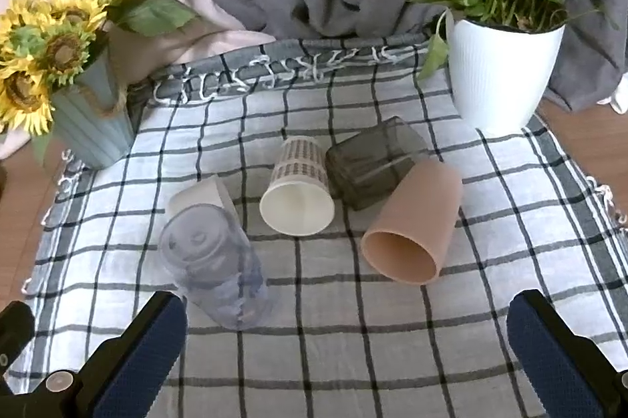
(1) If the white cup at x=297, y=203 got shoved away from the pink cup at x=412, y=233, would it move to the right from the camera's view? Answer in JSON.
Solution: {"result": "no"}
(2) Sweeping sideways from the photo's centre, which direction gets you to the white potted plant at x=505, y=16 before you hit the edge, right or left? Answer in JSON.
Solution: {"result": "right"}
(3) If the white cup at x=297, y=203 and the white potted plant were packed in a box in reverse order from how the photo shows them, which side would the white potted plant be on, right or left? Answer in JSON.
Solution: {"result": "left"}
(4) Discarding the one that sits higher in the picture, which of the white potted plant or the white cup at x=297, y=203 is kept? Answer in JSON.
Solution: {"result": "the white cup"}
